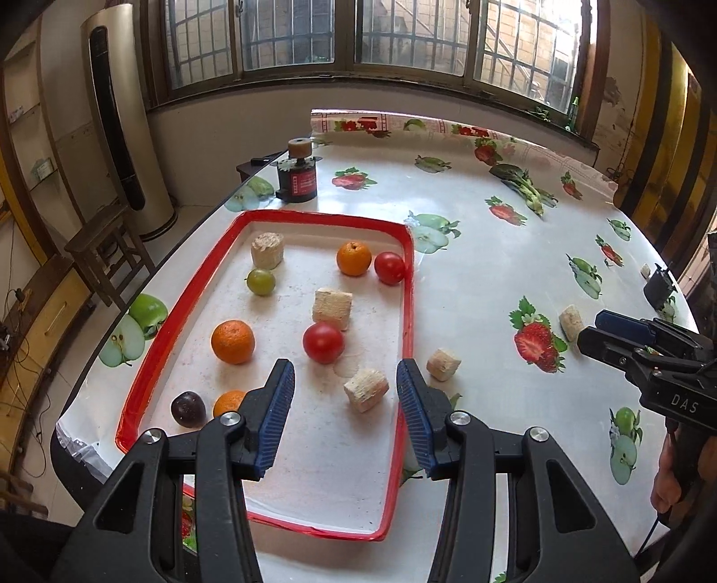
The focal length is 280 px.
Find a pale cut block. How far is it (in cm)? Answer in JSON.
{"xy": [367, 387], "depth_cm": 18.0}
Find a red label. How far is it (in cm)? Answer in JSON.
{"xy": [302, 180], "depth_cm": 36.3}
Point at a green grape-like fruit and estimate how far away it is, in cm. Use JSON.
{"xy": [260, 280], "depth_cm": 25.0}
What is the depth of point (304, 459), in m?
0.17
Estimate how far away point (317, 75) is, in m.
1.07
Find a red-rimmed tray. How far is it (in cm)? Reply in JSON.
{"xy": [332, 482], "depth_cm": 15.5}
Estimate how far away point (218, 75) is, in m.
1.19
